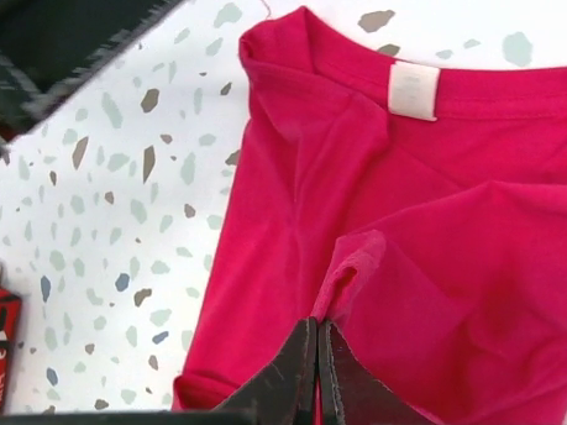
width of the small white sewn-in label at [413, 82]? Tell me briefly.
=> Around 25 millimetres across.
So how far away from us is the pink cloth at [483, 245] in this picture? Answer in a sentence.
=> I'd say 242 millimetres.
